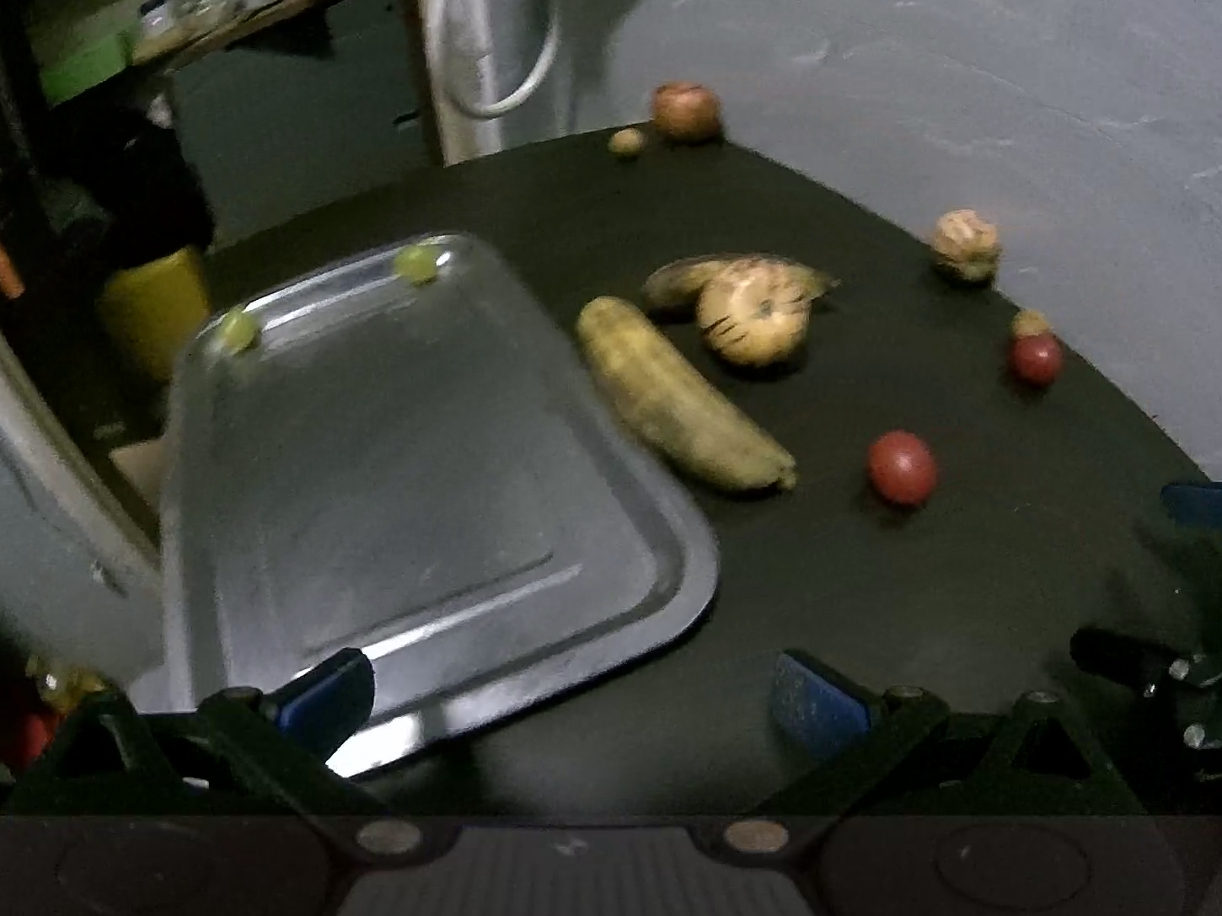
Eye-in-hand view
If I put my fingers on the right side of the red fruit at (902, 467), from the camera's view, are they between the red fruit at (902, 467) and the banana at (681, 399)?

no

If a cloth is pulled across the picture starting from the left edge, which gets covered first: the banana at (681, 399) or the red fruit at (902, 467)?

the banana

